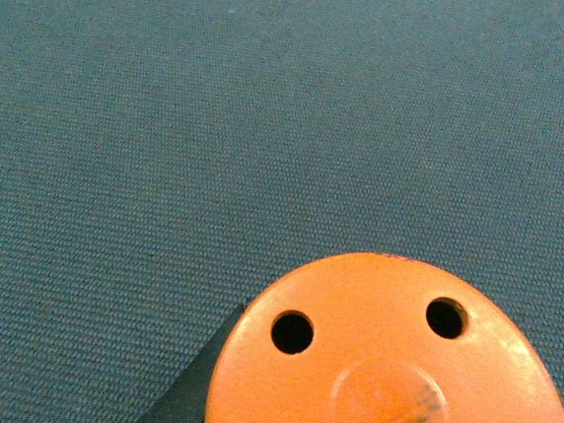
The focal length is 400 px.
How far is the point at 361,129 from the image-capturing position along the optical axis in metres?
0.185

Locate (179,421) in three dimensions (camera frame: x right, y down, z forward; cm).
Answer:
(-1.7, 3.5, 6.5)

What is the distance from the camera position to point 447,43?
0.227m

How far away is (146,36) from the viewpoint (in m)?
0.222

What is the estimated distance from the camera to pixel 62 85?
19.9 centimetres

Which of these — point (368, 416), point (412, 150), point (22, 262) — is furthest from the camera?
point (412, 150)

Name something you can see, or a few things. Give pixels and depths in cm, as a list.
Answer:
- orange cap [387,365]: 6.4 cm

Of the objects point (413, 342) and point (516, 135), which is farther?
point (516, 135)

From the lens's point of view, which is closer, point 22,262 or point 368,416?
point 368,416

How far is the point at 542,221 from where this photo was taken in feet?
0.521

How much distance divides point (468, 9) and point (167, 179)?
0.711ft

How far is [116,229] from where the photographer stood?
0.502 ft

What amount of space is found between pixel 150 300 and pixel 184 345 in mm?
21

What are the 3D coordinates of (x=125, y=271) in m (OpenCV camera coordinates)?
(-0.056, 0.022, 0.143)

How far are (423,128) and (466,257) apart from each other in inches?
2.71

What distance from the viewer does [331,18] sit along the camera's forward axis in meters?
0.238

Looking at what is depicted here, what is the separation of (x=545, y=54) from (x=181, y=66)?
0.665ft

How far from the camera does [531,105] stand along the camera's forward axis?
7.86 inches
